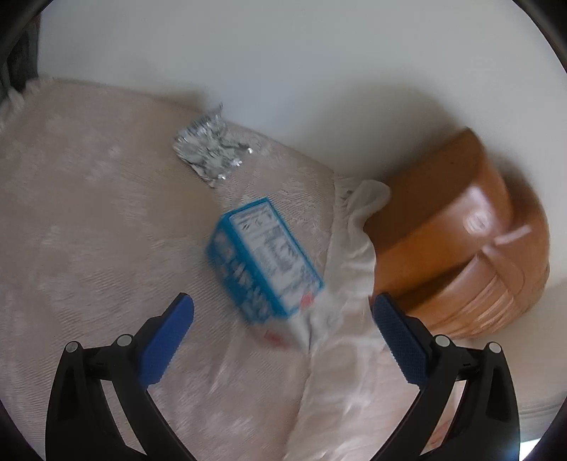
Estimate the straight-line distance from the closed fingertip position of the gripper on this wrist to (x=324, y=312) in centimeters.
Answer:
3.2

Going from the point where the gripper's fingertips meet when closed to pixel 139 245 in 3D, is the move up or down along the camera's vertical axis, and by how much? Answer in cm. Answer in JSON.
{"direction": "up", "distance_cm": 2.6}

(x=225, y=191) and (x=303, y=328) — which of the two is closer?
(x=303, y=328)

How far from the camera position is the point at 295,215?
0.240m

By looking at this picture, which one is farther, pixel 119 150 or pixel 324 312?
pixel 119 150

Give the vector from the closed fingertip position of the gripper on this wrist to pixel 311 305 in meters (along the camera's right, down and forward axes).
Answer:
(0.018, 0.010, 0.007)

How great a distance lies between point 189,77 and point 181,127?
68 millimetres

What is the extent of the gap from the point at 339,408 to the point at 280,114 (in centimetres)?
33.3

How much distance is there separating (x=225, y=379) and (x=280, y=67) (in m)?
0.305

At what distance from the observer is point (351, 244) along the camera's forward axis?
245 millimetres

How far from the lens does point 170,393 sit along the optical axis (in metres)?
0.124

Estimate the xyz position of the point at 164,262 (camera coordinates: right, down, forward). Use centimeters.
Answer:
(-9.9, 2.4, 16.4)

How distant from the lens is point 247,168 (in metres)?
0.238

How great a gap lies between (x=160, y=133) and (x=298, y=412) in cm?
33.0

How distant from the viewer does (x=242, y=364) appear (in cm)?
15.8

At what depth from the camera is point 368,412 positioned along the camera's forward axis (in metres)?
0.212

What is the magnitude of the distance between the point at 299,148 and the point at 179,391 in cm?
30.5

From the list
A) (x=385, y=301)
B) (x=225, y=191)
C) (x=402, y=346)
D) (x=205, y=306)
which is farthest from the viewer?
(x=225, y=191)

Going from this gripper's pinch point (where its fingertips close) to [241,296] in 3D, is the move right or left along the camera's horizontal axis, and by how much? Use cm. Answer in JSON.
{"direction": "left", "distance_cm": 3.2}

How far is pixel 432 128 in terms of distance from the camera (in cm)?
19.8

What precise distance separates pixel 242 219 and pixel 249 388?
0.467ft

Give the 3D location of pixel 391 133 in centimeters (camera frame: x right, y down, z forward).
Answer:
(13.3, -12.3, 22.5)

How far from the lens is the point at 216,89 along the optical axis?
0.217 metres

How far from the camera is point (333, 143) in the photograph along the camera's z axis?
0.260 metres

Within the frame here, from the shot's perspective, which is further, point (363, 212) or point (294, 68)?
point (363, 212)

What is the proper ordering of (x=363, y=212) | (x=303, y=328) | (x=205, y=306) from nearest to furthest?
(x=303, y=328)
(x=205, y=306)
(x=363, y=212)

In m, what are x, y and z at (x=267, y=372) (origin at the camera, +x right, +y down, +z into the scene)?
(-0.014, 0.121, 0.164)
